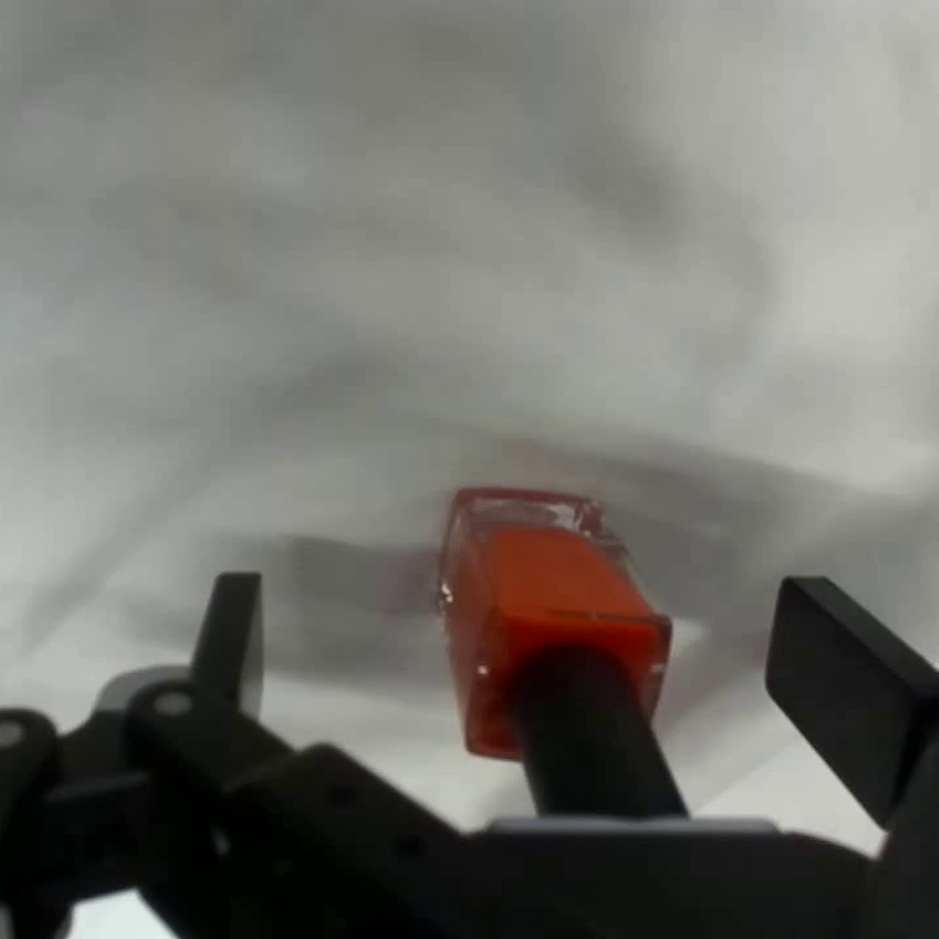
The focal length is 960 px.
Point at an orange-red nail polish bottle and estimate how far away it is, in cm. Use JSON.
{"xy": [565, 574], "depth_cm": 14.4}
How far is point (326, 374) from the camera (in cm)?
16.1
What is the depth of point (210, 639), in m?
0.133
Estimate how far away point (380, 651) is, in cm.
18.1
